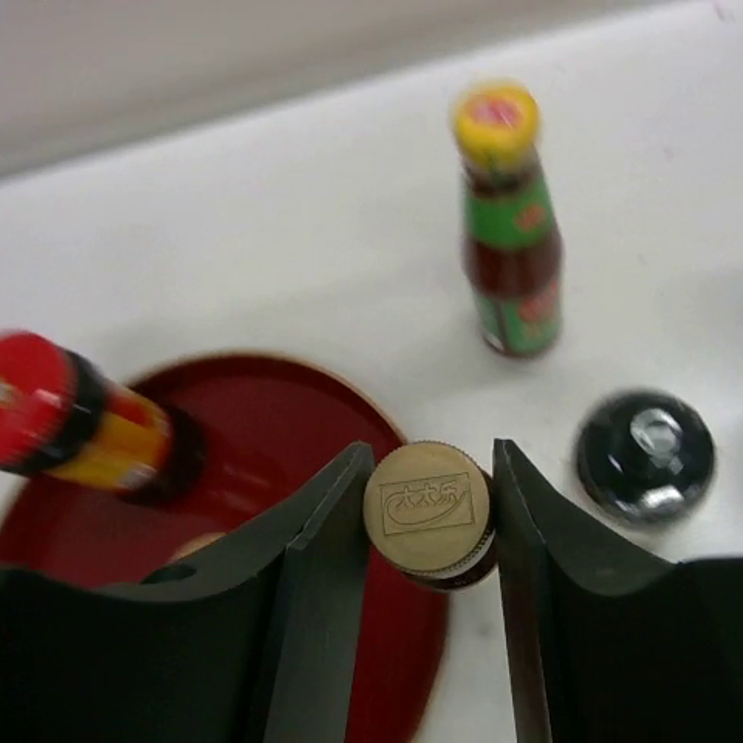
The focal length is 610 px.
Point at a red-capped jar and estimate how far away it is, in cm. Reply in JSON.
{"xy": [36, 409], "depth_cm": 27.4}
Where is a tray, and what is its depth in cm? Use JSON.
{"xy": [287, 410], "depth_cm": 40.2}
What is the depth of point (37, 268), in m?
0.485
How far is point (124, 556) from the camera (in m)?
0.385
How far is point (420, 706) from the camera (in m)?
0.311
